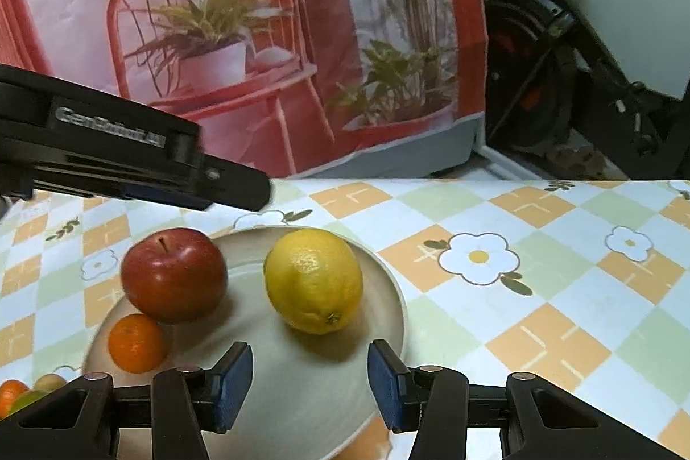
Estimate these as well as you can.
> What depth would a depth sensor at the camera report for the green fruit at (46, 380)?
around 9.0 in
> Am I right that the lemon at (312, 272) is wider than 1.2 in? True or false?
true
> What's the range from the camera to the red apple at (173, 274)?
around 9.6 in
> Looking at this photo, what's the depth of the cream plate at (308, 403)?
around 8.5 in
